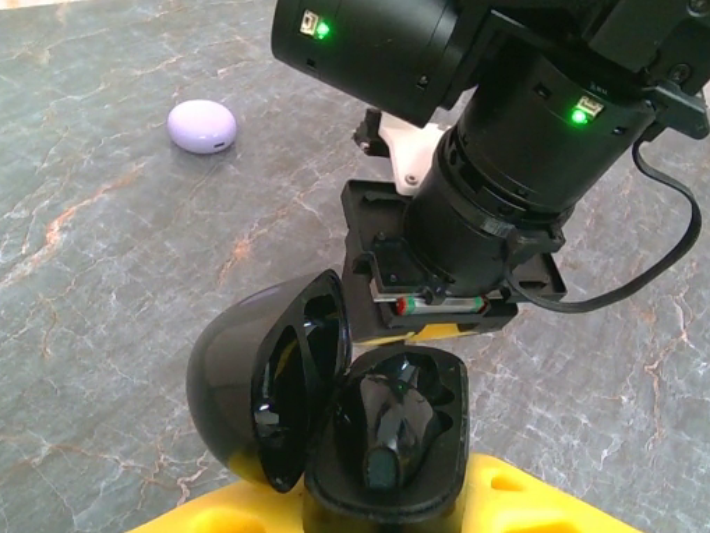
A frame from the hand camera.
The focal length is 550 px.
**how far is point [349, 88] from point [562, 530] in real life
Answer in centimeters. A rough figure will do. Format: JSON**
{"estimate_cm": 16}

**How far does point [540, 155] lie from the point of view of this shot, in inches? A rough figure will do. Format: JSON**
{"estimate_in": 7}

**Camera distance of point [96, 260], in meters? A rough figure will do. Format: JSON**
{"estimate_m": 0.34}

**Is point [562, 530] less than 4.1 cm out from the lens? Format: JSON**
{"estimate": false}

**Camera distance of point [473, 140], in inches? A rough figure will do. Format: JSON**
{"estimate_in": 8}

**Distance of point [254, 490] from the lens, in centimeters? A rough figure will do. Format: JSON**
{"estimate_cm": 7}

